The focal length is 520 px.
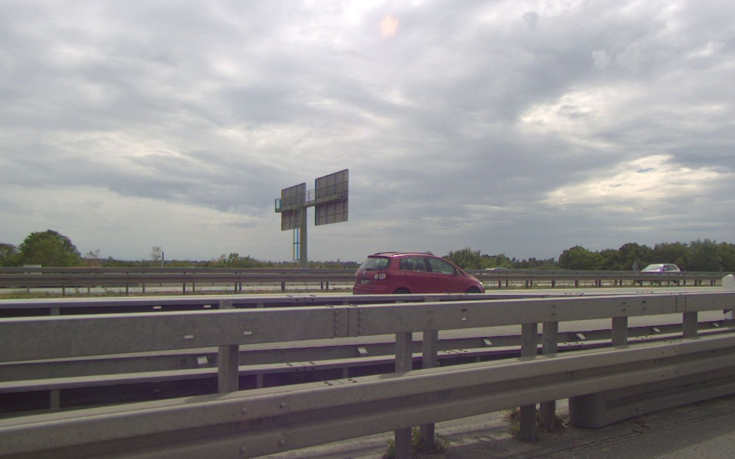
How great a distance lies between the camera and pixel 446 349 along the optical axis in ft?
14.4

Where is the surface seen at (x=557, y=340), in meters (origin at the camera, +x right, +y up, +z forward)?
(1.76, -1.00, 4.99)

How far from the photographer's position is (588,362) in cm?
431

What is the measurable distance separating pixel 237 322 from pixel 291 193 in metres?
51.0

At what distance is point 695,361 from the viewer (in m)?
5.28

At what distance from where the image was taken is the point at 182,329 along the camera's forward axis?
262 centimetres

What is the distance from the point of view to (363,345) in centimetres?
428

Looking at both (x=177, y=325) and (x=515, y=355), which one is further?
(x=515, y=355)

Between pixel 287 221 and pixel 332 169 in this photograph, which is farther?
pixel 287 221

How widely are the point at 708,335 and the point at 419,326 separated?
3658 mm

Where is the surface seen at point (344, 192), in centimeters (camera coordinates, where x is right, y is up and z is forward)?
(-203, 301, 4404)

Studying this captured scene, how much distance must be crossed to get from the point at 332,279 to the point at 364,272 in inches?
37.8

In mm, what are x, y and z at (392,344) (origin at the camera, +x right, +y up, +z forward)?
(177, -787, 3675)

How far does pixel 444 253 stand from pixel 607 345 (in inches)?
2622

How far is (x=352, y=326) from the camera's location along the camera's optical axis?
128 inches

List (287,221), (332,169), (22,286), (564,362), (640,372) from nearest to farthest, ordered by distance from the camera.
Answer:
1. (564,362)
2. (640,372)
3. (22,286)
4. (332,169)
5. (287,221)

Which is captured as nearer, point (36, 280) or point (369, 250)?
point (369, 250)

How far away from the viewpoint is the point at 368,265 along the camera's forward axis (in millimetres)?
13649

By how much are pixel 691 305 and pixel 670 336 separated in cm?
38

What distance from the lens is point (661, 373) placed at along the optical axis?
197 inches

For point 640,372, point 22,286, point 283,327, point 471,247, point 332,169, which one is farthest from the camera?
point 471,247

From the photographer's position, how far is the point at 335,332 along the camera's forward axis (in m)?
3.17

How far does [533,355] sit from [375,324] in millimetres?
1675
